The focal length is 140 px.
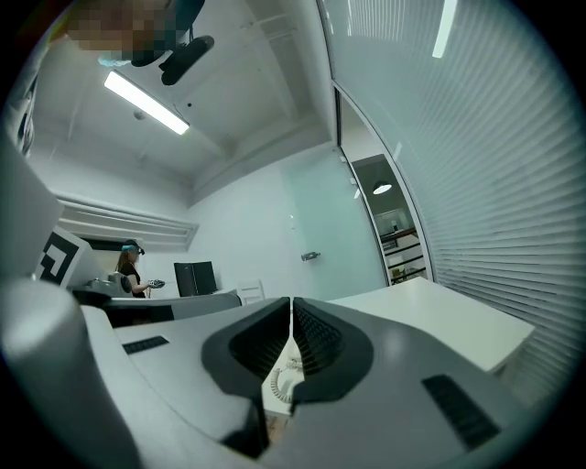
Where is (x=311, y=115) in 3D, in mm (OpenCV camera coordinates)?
(305, -1961, 1951)

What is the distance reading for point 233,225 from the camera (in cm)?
202.0

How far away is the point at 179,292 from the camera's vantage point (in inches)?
44.86

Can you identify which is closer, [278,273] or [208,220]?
[278,273]

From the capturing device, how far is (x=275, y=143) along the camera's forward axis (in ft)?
6.81

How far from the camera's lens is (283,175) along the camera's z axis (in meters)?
1.84

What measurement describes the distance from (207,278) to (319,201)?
1876 mm

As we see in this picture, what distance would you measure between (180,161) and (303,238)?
2.82 meters

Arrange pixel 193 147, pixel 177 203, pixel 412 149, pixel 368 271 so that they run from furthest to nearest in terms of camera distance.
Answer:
pixel 177 203 > pixel 193 147 > pixel 368 271 > pixel 412 149

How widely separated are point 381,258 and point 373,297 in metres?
0.99

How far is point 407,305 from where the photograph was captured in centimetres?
38.0

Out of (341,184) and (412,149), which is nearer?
(412,149)

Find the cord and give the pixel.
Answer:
[276, 385]

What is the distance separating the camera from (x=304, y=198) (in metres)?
1.71

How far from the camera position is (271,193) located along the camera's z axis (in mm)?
1869

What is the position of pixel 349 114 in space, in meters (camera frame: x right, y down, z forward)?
(0.925, -1.935, 1.816)

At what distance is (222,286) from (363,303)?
2118 millimetres

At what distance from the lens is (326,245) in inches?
61.41
